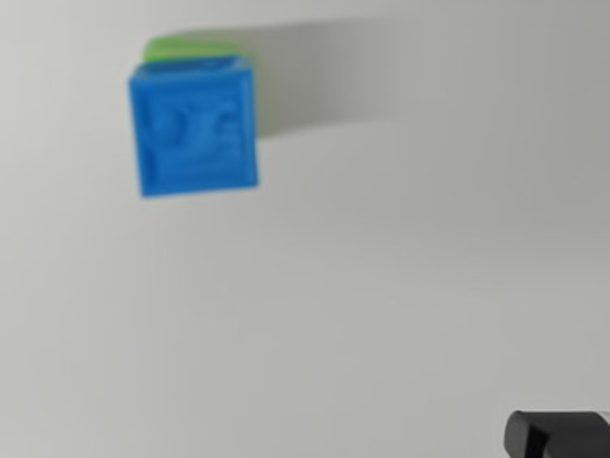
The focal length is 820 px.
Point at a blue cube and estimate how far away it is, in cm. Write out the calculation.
Position in the image: (190, 104)
Edge pixels: (135, 130), (253, 120)
Size in the image = sqrt((253 - 135)**2 + (130 - 120)**2) = 118 px
Actual size ~ 5.2 cm
Depth = focal length * actual size / size in the image = 820 * 5.2 / 118 = 36.1 cm
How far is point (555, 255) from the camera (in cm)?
48.1
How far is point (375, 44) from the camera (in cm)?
44.8
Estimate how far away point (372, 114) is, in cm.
45.9
